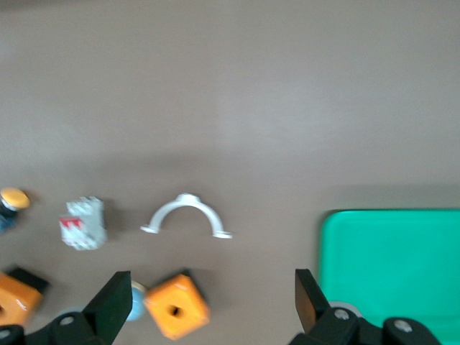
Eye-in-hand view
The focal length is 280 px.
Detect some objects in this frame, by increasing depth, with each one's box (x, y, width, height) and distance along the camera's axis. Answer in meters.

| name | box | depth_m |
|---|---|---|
| orange block | [0, 274, 43, 52] | 0.460 |
| orange block | [144, 274, 66, 66] | 0.477 |
| bottle with orange cap | [0, 188, 30, 45] | 0.483 |
| white plastic arch | [140, 193, 92, 46] | 0.495 |
| green plastic tray | [320, 209, 140, 136] | 0.525 |

